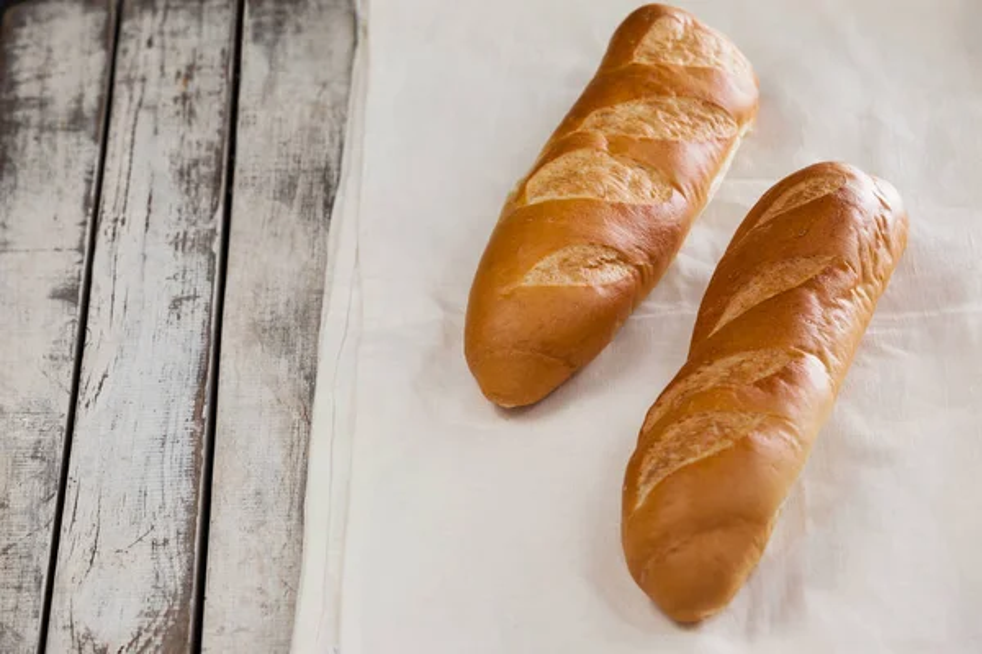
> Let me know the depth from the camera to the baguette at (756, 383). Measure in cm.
roughly 103.8 centimeters
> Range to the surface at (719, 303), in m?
roughly 1.105 meters
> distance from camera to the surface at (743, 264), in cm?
roughly 111.1 centimeters
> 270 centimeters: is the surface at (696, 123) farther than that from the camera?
no
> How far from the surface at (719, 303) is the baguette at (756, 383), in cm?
roughly 8.2 centimeters
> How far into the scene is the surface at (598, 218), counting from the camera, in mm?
roughly 1116 millimeters
